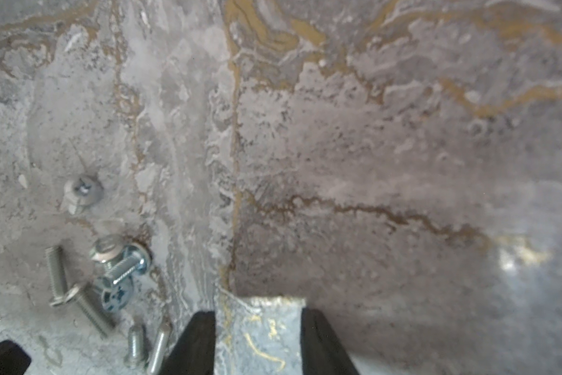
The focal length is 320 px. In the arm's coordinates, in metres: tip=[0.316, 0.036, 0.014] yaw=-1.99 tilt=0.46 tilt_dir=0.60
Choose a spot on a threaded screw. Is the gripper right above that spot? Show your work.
Threaded screw: at (156, 354)
Going straight down, the gripper lands at: (270, 311)
Offset right in the picture ~ -0.045 m
Offset up in the picture ~ -0.031 m
Picture right, in the arm's axes = (cos(yaw), sin(yaw)) = (cos(-1.99), sin(-1.99)) = (-0.407, -0.913)
Picture up, in the arm's axes = (-sin(yaw), cos(yaw)) = (0.913, -0.407)
Move = offset right * picture right + offset up * picture up = -0.045 * (-0.407, -0.913) + (-0.031) * (0.913, -0.407) = (-0.010, 0.054) m
New position = tip + move = (0.316, 0.036) + (-0.010, 0.054) = (0.306, 0.090) m
Distance to move = sqrt((-0.010)**2 + 0.054**2) = 0.055 m
Lined up (within 0.02 m)? 0.055 >= 0.02, so no
